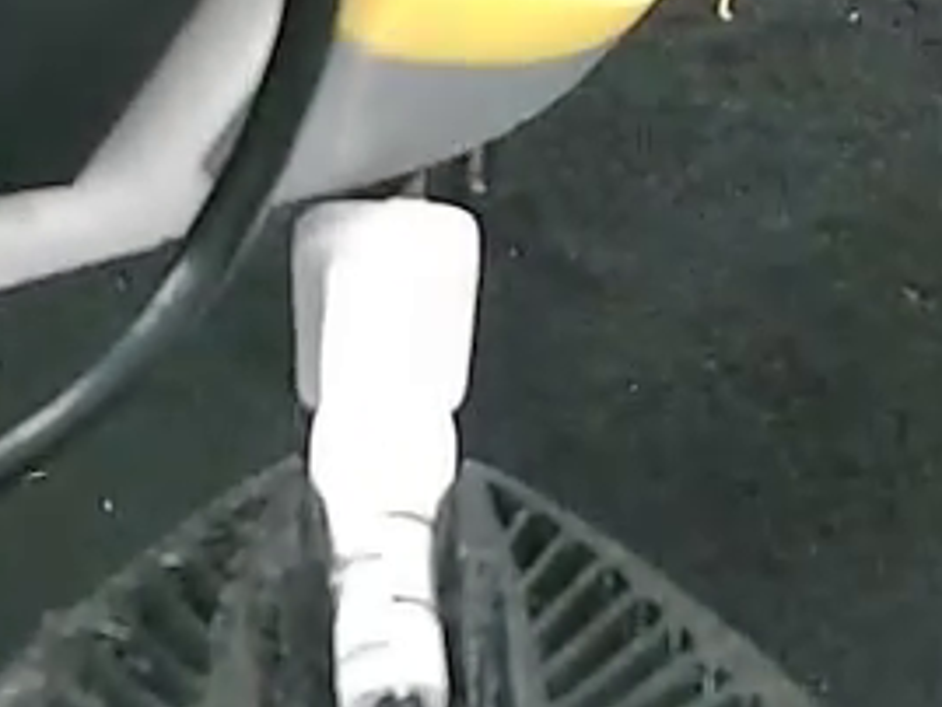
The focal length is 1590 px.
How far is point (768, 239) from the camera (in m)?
0.23
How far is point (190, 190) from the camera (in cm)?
11.4
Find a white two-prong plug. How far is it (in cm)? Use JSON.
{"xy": [383, 320], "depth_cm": 13.4}
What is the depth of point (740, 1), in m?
0.24
